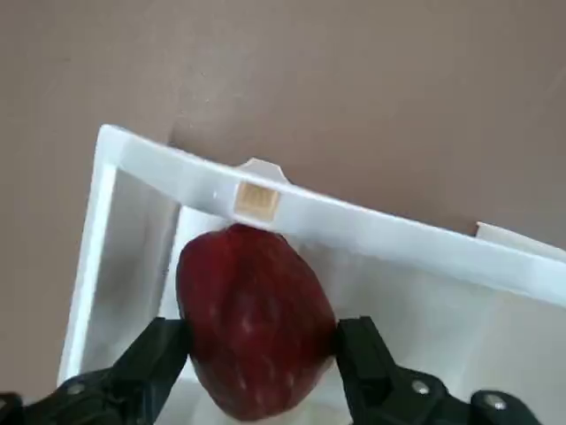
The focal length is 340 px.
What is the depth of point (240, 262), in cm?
12.7
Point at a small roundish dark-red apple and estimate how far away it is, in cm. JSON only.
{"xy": [251, 323], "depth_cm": 11.7}
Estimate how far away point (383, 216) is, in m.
0.08
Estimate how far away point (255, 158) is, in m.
0.19
